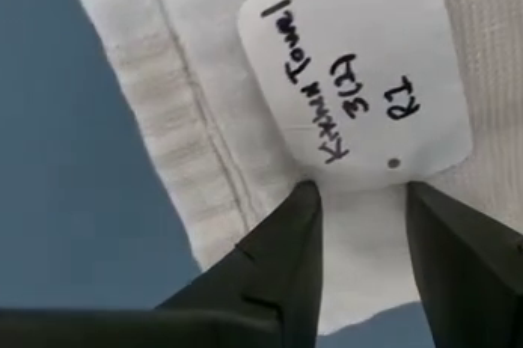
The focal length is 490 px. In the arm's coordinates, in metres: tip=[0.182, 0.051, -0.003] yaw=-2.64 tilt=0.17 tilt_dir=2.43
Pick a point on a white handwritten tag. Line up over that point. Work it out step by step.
White handwritten tag: at (356, 62)
Where the gripper would land: (356, 190)
Error right in the picture ≈ -0.001 m
Error up in the picture ≈ 0.033 m
Picture right, in the arm's axes = (cos(yaw), sin(yaw)) = (cos(-2.64), sin(-2.64)) = (-0.877, -0.481)
Picture up, in the arm's axes = (-sin(yaw), cos(yaw)) = (0.481, -0.877)
Move = error right × picture right + error up × picture up = -0.001 × (-0.877, -0.481) + 0.033 × (0.481, -0.877) = (0.017, -0.028) m
Goal = tip + move = (0.182, 0.051) + (0.017, -0.028) = (0.199, 0.023) m
Length of the move = √(0.017² + (-0.028)²) = 0.033 m
Lined up to begin with (within 0.02 m)? 0.033 ≥ 0.02, so no
